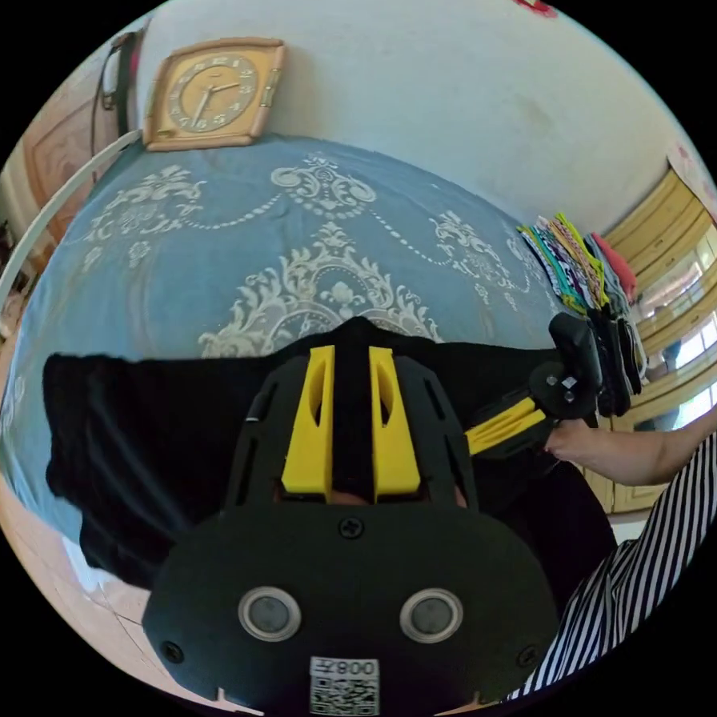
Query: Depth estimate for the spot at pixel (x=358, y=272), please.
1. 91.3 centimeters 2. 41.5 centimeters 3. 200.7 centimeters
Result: 2.
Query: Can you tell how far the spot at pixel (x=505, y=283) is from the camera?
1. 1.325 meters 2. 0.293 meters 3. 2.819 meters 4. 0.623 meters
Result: 4.
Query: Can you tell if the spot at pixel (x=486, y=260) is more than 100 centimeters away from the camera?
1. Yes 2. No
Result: 2.
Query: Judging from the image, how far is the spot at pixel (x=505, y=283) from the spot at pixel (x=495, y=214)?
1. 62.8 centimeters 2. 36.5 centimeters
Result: 1.
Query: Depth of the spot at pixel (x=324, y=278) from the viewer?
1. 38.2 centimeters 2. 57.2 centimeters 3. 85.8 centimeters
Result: 1.
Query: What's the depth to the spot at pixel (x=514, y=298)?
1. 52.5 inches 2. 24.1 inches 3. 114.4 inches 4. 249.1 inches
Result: 2.
